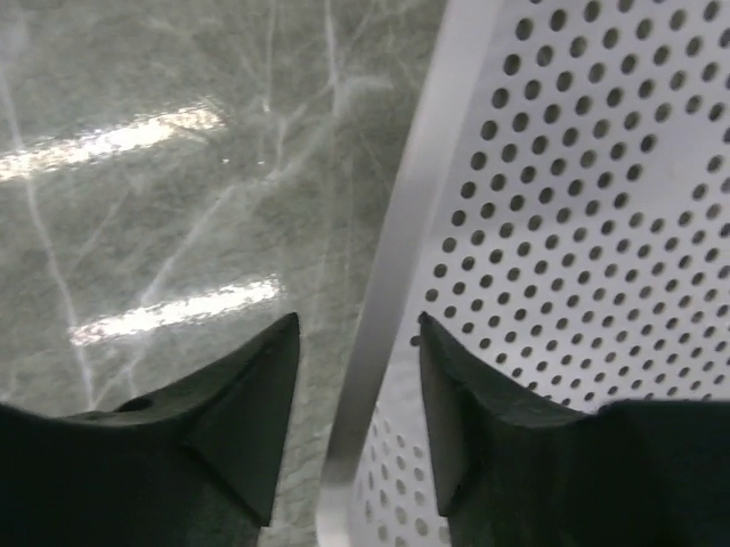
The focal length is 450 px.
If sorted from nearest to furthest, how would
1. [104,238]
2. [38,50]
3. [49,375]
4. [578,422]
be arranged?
[578,422] → [38,50] → [104,238] → [49,375]

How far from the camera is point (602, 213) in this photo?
0.19 m

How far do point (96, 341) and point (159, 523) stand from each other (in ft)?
0.55

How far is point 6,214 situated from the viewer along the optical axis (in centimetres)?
17.5

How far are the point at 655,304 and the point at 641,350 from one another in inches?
0.94

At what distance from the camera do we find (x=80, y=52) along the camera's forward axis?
155mm

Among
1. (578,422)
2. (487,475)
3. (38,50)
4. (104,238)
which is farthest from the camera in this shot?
(104,238)

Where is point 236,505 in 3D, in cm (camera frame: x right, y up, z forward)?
(-2.6, -4.5, 8.5)

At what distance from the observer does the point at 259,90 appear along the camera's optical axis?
6.47 inches

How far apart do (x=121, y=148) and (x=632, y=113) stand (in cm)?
19.9

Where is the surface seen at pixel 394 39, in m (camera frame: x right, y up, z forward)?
(0.007, 0.084, 0.161)

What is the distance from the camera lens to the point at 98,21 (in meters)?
0.15

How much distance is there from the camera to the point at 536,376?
0.724 feet

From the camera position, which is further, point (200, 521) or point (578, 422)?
point (200, 521)

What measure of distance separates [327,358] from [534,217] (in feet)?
0.37

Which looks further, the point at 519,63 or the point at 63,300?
the point at 63,300

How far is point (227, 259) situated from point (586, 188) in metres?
0.15

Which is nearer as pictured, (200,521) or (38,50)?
(200,521)

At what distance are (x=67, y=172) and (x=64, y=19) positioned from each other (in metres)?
0.05

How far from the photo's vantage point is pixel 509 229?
0.19m

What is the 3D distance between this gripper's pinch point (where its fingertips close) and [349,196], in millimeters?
59

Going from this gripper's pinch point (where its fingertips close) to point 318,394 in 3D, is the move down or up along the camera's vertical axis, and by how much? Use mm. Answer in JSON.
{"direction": "down", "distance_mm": 42}

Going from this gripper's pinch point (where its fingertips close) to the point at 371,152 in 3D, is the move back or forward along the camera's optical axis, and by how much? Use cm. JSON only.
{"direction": "forward", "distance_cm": 2.7}

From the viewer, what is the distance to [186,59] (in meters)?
0.16

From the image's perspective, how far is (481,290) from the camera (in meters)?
0.20

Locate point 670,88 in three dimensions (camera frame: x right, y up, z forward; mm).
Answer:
(115, 71, 172)

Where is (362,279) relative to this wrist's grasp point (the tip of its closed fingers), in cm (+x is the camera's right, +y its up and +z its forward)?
(0.0, 1.5, 4.8)
